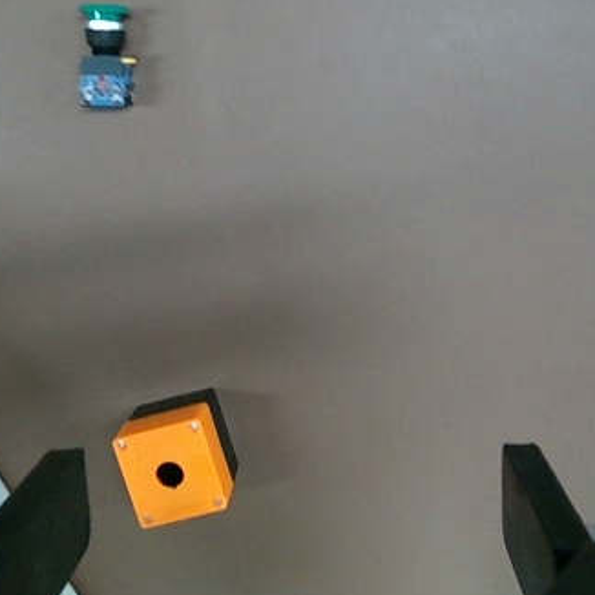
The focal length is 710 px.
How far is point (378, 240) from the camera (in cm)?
58.4
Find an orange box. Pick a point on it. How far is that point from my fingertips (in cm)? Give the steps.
Where the fingertips would meet: at (295, 459), depth ≈ 16.4 cm
Orange box: at (174, 449), depth ≈ 54.6 cm
Ahead = object depth − fingertip depth = 54.6 − 16.4 = 38.2 cm
Right of the fingertips ≈ -11.9 cm
Down from the fingertips ≈ 13.3 cm
Straight-line distance = √(ahead² + right² + down²) = √(38.2² + (-11.9)² + 13.3²) = 42.2 cm
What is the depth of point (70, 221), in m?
0.587
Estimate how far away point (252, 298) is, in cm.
59.4
